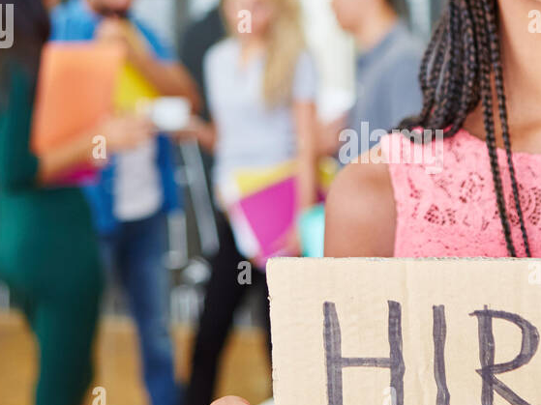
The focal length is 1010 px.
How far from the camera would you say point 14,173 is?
2.68 metres

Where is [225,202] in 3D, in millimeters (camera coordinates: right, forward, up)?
(-134, 3140, 0)

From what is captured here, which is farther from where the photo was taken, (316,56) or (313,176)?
(316,56)

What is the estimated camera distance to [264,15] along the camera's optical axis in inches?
129

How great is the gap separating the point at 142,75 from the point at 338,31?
29.5 inches

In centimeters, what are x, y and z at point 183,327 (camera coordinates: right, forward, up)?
(-34, 409, -50)

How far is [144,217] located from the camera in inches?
130

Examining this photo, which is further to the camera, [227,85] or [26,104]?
[227,85]

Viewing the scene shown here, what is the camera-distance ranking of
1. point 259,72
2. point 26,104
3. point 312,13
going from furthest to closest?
point 312,13 → point 259,72 → point 26,104

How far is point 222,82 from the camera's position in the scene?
3.30 meters

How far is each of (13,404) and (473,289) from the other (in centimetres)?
342

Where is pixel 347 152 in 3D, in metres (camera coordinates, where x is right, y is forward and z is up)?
(0.27, 3.48, 0.17)

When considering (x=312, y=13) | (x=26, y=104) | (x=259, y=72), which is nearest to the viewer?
(x=26, y=104)

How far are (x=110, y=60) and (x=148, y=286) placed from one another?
72cm

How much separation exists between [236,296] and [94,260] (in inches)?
17.7

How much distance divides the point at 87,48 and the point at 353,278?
100 inches

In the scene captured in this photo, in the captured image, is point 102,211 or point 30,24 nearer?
point 30,24

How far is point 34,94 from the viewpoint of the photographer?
265cm

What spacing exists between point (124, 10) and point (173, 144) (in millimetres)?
497

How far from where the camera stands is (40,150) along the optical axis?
9.29 feet

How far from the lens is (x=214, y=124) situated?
11.5 feet

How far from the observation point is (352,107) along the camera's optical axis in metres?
3.29

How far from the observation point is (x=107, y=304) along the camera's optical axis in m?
4.05
